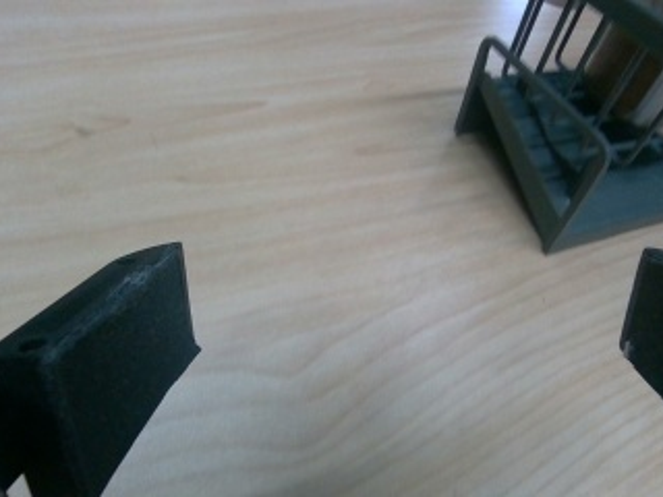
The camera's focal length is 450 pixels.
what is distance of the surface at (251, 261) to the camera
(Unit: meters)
It's roughly 0.192 meters from the lens.
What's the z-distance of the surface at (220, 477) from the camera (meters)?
It's roughly 0.142 meters from the lens.
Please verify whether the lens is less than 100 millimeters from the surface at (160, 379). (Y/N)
Y.
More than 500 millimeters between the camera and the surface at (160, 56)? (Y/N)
N.
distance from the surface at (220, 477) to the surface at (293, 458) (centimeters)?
It's about 2.3 centimeters.
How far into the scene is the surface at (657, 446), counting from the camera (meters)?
About 0.153 meters from the camera.
